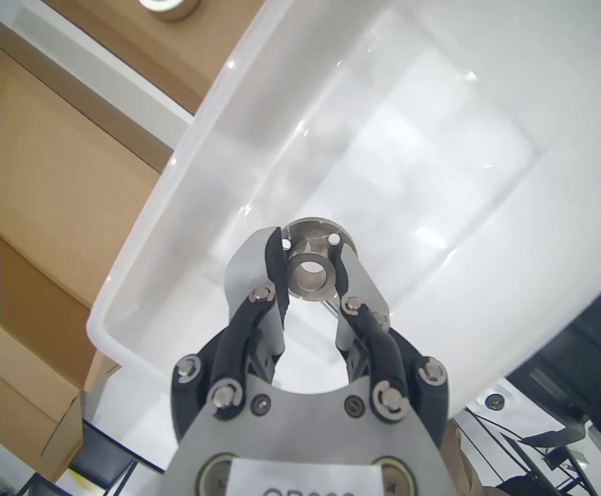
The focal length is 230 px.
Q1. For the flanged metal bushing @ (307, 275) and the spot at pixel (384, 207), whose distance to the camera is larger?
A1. The spot at pixel (384, 207)

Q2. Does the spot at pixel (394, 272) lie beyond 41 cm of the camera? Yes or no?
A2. No

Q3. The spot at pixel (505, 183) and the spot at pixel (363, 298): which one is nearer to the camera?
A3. The spot at pixel (363, 298)

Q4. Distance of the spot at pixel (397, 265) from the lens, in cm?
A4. Around 19.7 cm

